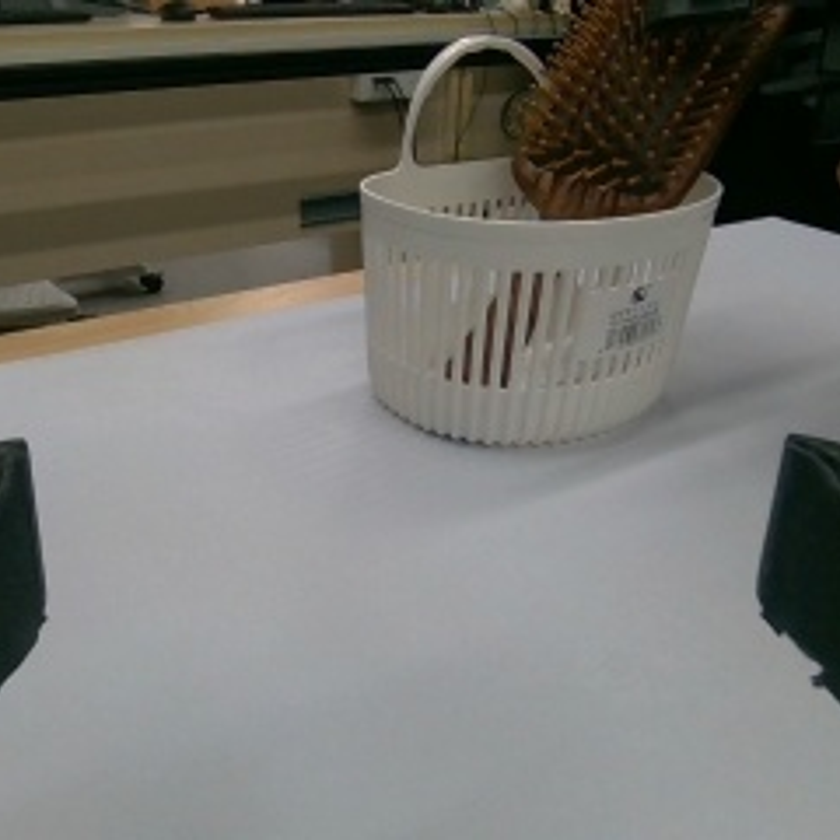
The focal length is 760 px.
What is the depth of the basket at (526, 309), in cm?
32.1
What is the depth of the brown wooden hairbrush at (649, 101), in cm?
33.4
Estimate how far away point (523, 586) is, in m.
0.258
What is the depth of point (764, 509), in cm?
29.1
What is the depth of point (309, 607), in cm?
25.1
